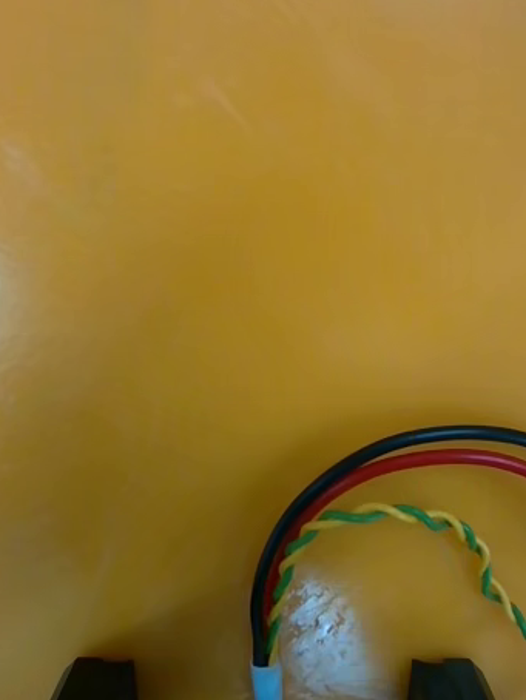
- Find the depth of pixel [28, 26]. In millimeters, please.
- 68 mm.
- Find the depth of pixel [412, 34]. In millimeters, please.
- 67 mm.
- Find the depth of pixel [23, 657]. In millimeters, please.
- 96 mm.
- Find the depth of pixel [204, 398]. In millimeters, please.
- 81 mm.
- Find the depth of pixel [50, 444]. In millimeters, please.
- 84 mm.
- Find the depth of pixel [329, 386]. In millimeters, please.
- 80 mm.
